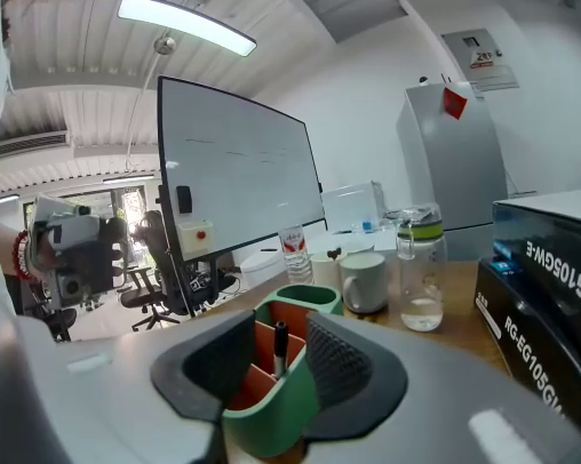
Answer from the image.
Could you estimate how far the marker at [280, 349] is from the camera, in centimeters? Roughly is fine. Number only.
11
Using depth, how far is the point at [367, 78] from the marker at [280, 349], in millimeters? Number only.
2192
